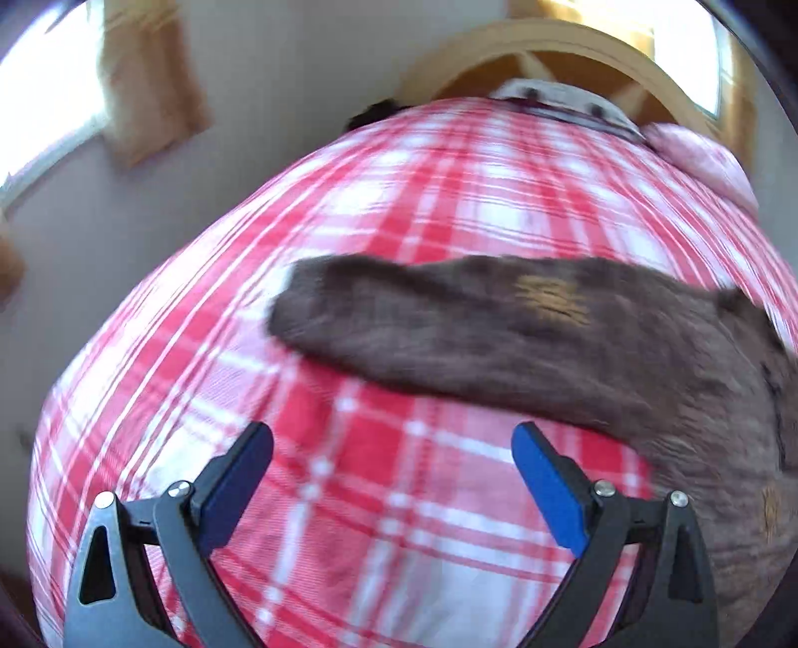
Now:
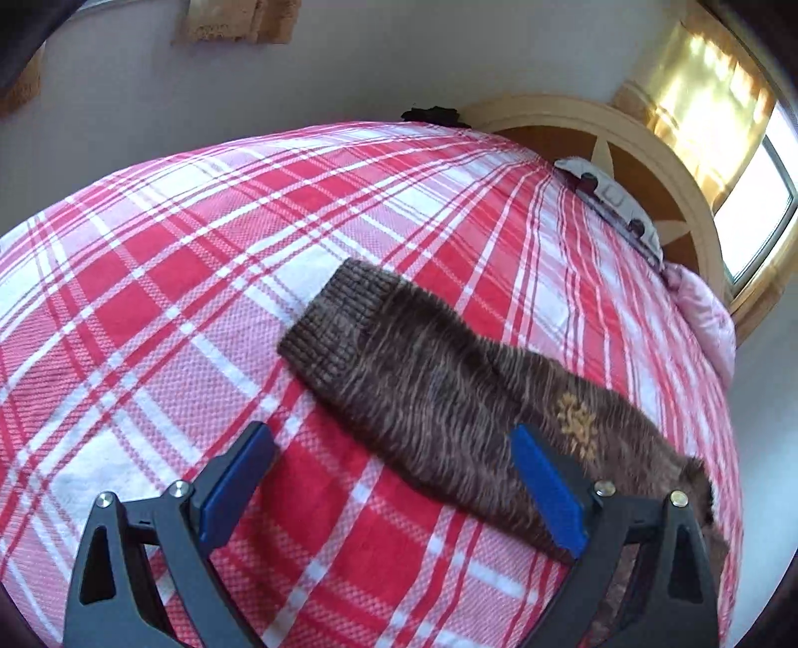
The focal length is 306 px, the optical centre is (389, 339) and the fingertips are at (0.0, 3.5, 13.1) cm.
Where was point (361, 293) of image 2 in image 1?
[311, 275]
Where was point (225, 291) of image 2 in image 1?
[232, 321]
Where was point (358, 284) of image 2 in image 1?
[308, 271]
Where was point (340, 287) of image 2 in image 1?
[296, 279]
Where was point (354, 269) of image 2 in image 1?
[304, 263]
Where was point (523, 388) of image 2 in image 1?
[472, 287]
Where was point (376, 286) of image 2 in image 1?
[321, 267]
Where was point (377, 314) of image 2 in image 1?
[323, 283]
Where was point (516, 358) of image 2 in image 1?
[458, 268]
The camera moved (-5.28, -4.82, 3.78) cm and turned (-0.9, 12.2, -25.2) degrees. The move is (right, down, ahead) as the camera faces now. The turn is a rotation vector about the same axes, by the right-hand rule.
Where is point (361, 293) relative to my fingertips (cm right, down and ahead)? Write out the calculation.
Match in image 1: (311, 275)
Lens distortion: small
Corrected for the turn = (311, 275) rotated by (0.9, -12.2, 25.2) degrees = (278, 221)
Parallax in x = 278 - 361 = -83 px
Pixels from centre = 278 - 389 = -111 px
Depth = (focal length * move right - pixels from centre * move ahead) / parallax = (306 * (-5.28) - (-111) * 3.78) / (-83) = (-1615.68 - (-419.58)) / (-83) = -1196.1 / (-83) = 14.4 cm
Right of the camera = (x - centre x) * depth / focal length = (361 - 389) * 14.4 / 306 = -1.3 cm
Down from the camera = (y - centre y) * depth / focal length = (293 - 339) * 14.4 / 306 = -2.2 cm
From the fingertips = (right, down, depth) - fingertips = (-1.3, -2.2, 14.4) - (0.0, 3.5, 13.1) = (-1.3, -5.7, 1.3) cm
Between the fingers? no
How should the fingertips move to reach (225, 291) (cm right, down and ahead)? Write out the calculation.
Match in image 1: (232, 321)
Lens distortion: too large to triangulate
Estimated depth ≈ 13.6 cm
Right of the camera ≈ -8.2 cm
Down from the camera ≈ -2.4 cm
From the fingertips = (right, down, depth) - fingertips = (-8.2, -2.4, 13.6) - (0.0, 3.5, 13.1) = (-8.2, -5.9, 0.5) cm
Between the fingers? no
